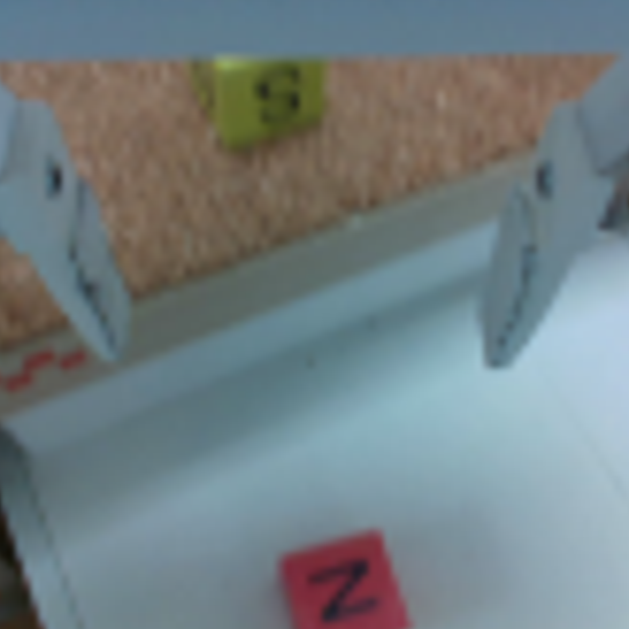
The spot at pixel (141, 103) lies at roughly 26 cm from the camera.
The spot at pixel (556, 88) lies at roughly 27 cm from the camera.
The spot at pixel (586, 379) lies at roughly 34 cm from the camera.
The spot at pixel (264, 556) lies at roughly 30 cm from the camera.
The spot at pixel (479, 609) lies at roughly 30 cm from the camera.
